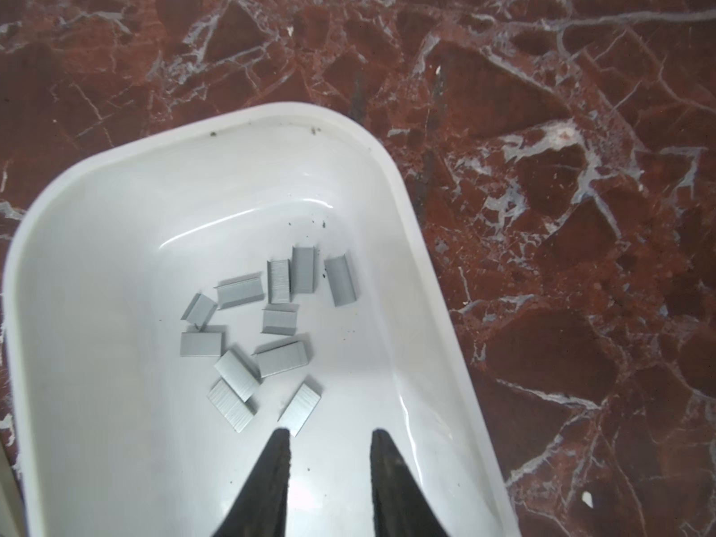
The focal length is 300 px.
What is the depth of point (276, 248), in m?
0.179
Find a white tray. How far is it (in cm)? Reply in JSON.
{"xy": [279, 111], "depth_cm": 12.7}
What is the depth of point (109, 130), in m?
0.199
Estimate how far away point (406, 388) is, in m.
0.166
